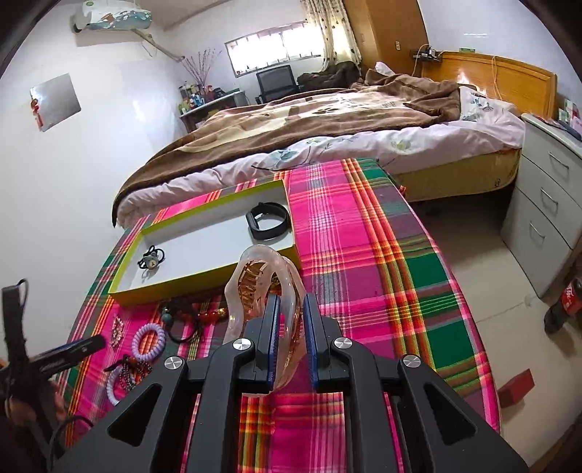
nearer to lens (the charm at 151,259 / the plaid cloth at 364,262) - the plaid cloth
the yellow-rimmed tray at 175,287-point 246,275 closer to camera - point 246,275
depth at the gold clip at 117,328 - 9 inches
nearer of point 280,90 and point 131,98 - point 131,98
